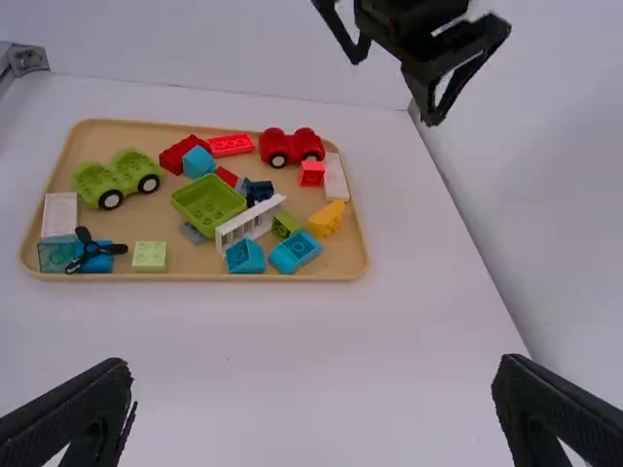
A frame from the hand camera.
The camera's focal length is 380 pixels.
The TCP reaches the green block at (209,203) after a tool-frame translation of 4.9 inches to the left, 3.5 inches down and 14.0 inches forward.
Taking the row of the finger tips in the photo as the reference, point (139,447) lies below it.
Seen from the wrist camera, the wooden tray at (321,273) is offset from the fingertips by 0.3 inches to the right.
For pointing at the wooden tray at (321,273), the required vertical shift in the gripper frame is down.
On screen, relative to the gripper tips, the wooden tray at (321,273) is higher.
